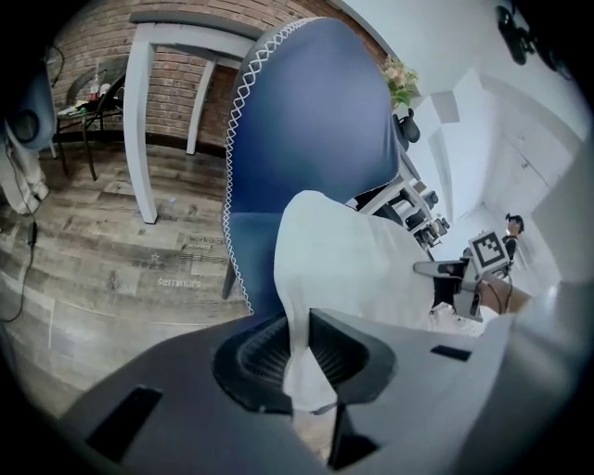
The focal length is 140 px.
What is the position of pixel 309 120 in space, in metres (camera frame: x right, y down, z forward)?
(0.014, -0.188, 0.182)

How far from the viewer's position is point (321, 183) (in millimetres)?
306

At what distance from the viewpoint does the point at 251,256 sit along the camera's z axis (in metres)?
0.232

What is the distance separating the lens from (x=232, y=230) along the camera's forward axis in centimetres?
23.4

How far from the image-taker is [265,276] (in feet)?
0.741

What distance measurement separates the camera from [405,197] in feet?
3.655

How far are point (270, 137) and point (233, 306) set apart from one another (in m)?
0.635

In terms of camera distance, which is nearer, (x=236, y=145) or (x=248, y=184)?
(x=236, y=145)

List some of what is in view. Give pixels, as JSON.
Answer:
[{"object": "brick wall", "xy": [94, 57]}, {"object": "white table", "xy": [136, 112]}, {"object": "cushion", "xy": [353, 260]}]

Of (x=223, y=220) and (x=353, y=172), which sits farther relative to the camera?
(x=353, y=172)

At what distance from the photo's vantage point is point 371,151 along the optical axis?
301mm

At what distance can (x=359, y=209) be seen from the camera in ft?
3.548

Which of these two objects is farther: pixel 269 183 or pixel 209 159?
pixel 209 159

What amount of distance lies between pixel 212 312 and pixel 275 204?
53.1 centimetres

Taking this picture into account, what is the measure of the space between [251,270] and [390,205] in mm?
1392

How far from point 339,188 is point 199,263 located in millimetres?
646

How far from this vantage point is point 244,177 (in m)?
0.200

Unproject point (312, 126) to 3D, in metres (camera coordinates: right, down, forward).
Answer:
(0.019, -0.184, 0.193)
